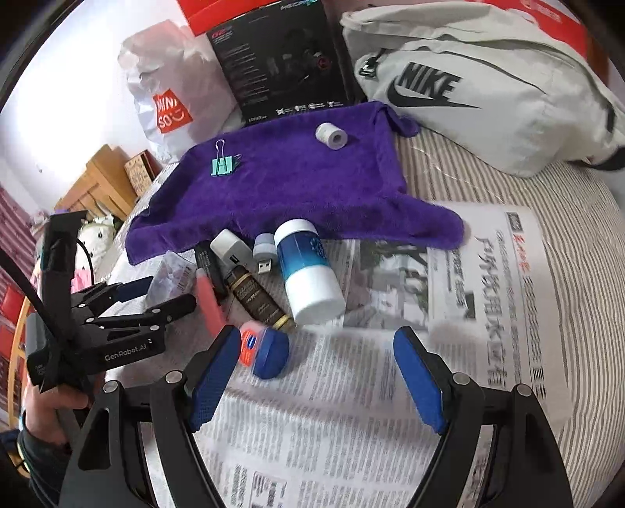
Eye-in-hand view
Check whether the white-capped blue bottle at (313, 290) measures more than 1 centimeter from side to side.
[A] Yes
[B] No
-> A
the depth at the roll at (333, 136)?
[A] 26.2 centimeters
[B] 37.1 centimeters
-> A
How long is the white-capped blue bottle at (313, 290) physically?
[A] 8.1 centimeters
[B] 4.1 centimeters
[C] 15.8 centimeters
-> A
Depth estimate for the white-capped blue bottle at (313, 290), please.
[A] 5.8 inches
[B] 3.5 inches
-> A
